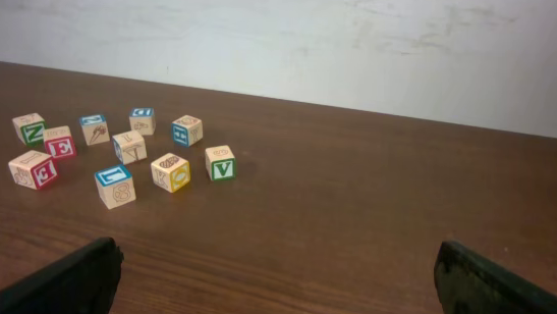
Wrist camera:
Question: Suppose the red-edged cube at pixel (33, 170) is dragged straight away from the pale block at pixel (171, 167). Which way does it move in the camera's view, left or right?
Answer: left

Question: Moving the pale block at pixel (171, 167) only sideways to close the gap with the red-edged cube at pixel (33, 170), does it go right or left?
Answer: left

